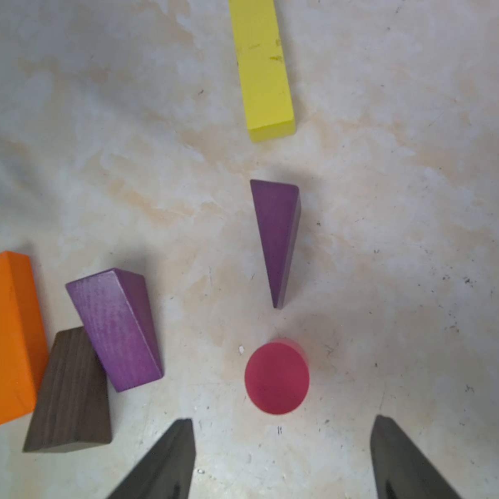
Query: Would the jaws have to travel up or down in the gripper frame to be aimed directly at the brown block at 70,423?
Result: Down
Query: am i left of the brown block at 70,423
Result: No
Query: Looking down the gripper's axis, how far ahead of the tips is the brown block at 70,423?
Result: 34 millimeters
